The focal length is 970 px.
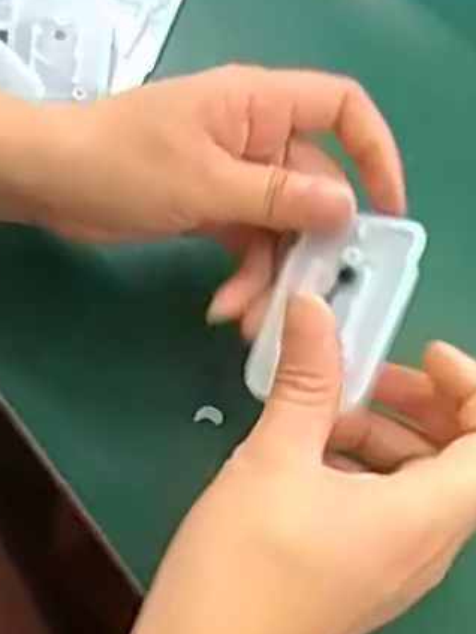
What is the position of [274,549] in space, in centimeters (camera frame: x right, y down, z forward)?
(1.0, 6.1, 25.4)

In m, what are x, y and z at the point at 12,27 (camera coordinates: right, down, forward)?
(-0.095, -0.123, 0.410)

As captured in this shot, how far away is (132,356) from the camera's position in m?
0.367

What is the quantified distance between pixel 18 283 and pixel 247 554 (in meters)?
0.171

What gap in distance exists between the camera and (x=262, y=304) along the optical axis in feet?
1.075

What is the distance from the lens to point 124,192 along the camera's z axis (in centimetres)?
31.2

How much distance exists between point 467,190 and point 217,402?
156 millimetres

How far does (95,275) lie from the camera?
1.233ft

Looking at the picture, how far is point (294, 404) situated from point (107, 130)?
10.6cm

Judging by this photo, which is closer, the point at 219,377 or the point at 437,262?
the point at 219,377

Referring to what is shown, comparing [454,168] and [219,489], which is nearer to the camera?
[219,489]

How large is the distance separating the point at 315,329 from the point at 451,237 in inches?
7.27

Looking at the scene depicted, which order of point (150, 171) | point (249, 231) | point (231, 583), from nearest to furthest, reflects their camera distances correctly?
point (231, 583), point (150, 171), point (249, 231)

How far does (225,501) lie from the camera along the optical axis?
0.859 feet

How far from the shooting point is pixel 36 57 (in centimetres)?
40.9

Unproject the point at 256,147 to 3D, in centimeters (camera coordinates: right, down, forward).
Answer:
(0.6, -5.7, 32.5)

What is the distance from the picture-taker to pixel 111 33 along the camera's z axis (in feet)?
1.371

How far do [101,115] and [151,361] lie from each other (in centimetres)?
9.8

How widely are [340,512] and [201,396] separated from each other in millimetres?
108

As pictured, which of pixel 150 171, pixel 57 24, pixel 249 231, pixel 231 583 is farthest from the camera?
pixel 57 24

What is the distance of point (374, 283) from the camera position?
1.025ft

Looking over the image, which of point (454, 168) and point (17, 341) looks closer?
point (17, 341)

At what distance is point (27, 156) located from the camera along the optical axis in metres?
0.314
